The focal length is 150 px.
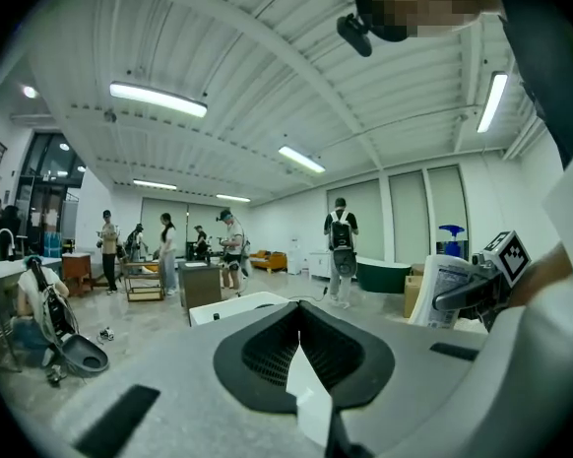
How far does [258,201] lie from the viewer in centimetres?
602.5

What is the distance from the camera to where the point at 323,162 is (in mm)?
3206

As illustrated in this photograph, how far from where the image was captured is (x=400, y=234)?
9.431 ft

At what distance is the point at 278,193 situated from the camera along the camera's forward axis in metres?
5.288

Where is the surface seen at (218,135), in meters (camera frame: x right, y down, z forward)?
(-1.202, -1.628, 2.224)

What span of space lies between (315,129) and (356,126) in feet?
2.175

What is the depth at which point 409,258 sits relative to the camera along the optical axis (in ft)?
8.897

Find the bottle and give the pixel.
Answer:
[444, 290]

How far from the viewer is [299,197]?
4808 millimetres

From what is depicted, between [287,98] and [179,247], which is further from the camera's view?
[179,247]

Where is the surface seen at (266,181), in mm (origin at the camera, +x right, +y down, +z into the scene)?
(-627, -1462, 4455)

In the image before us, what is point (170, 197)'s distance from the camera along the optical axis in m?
4.764

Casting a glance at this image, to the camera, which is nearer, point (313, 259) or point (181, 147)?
point (181, 147)

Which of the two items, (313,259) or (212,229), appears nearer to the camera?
(313,259)

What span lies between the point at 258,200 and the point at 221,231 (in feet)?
6.745

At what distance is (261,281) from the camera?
3773 millimetres

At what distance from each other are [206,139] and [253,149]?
912mm

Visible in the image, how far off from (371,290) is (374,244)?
1149mm
